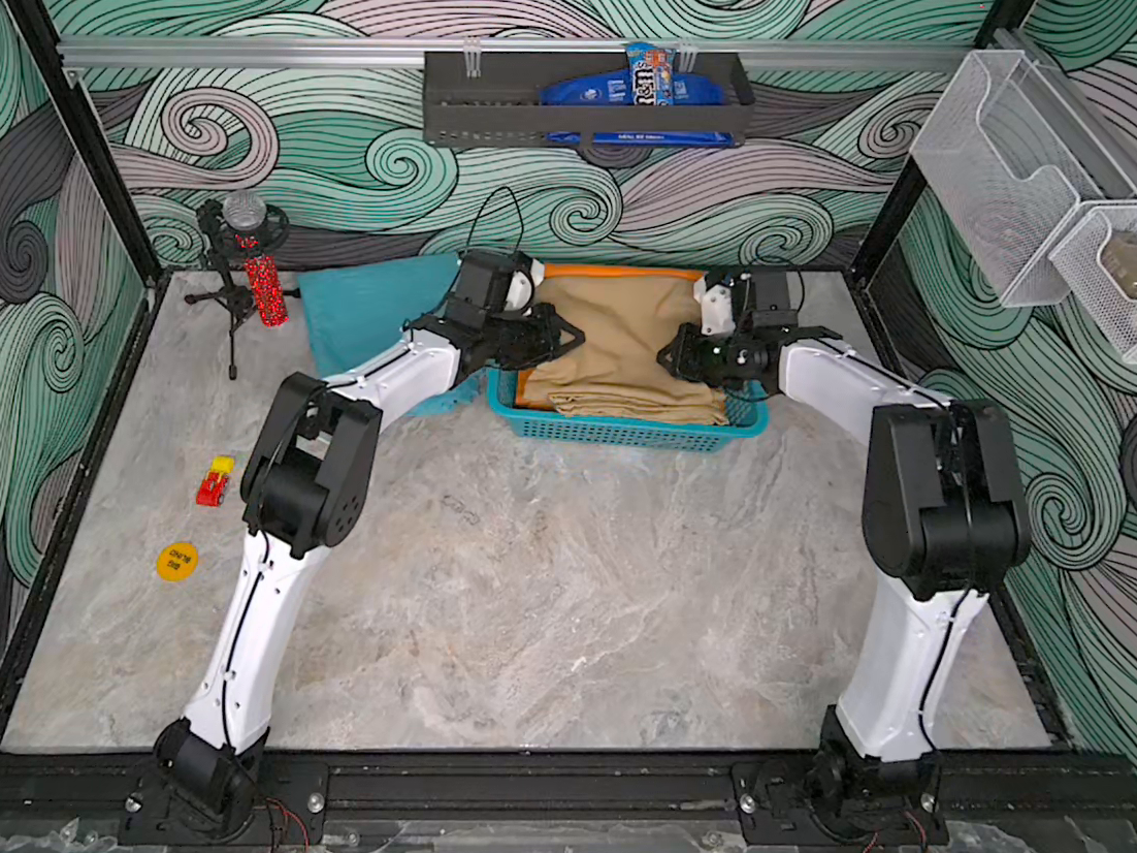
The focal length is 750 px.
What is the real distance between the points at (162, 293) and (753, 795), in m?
1.054
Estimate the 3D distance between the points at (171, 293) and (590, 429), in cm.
70.8
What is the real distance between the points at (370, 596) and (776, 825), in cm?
47.8
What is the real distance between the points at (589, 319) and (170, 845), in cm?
76.0
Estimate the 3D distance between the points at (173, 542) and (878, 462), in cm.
79.0
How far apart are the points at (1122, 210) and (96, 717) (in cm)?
116.1
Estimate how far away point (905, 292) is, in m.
1.172
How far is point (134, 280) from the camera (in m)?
1.242
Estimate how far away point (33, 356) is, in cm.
96.2
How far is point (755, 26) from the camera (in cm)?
96.8
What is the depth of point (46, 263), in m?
0.992
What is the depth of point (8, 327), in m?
0.909
